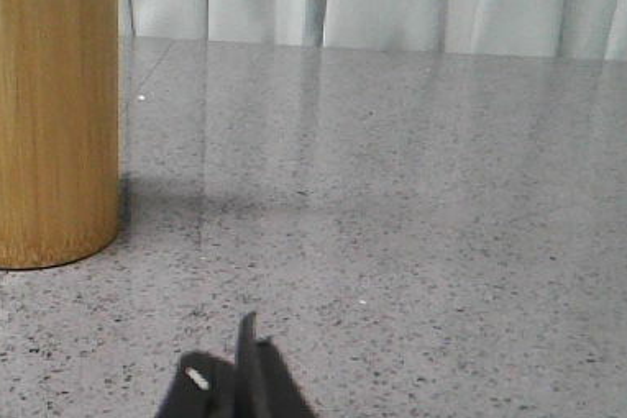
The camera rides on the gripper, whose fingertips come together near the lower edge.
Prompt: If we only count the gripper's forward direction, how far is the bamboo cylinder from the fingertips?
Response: 208 millimetres more.

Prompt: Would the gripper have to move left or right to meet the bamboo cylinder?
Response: It's left for the bamboo cylinder.

